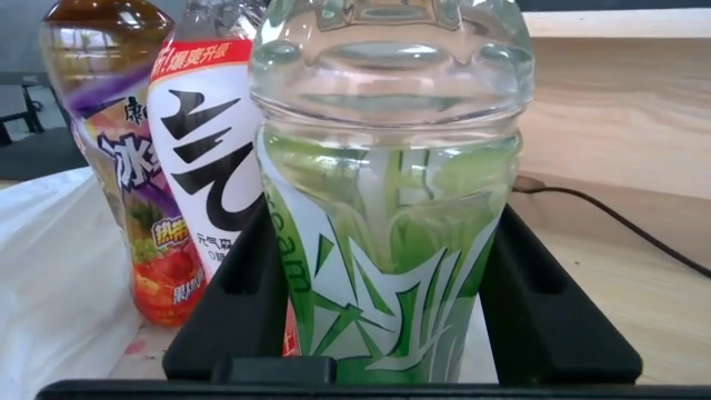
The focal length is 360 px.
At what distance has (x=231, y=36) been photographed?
0.106 metres

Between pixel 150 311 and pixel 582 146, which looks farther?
pixel 582 146

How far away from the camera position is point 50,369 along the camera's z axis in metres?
0.188

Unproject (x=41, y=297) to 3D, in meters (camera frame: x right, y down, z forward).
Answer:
(-0.182, 0.056, 0.211)

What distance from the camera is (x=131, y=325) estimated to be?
9.14 inches

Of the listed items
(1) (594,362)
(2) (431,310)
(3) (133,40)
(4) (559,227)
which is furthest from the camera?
(4) (559,227)

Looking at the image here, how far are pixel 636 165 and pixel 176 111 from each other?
1.494 feet

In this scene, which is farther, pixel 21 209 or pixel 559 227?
pixel 559 227

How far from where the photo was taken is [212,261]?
0.137 metres

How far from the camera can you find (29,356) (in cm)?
18.6

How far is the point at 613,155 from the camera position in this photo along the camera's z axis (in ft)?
1.292

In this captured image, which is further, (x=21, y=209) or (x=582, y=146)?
(x=582, y=146)

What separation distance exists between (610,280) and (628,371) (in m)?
0.247

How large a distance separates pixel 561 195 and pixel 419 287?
14.29 inches

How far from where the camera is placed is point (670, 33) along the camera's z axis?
0.848 ft

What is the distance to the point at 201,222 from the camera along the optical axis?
12.4 centimetres

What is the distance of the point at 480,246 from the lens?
0.281 ft

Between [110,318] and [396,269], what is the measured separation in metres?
0.232

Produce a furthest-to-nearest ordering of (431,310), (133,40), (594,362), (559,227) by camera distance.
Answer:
(559,227), (133,40), (431,310), (594,362)

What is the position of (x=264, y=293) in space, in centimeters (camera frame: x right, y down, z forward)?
(-2.0, 2.1, 8.2)

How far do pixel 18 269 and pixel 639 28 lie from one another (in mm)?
437

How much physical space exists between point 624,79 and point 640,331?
26.5 centimetres

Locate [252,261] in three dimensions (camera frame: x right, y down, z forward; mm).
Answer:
(-26, 16, 93)
